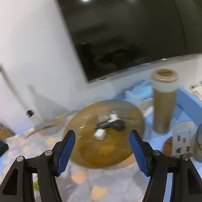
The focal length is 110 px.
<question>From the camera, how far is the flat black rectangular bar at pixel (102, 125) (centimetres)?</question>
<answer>38.9 cm.</answer>
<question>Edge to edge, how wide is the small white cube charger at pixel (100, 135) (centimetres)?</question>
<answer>3.9 cm.</answer>
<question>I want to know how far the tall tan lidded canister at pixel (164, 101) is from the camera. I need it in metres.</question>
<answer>0.223 m.</answer>
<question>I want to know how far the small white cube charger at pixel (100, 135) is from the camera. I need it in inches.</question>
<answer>14.1 in.</answer>
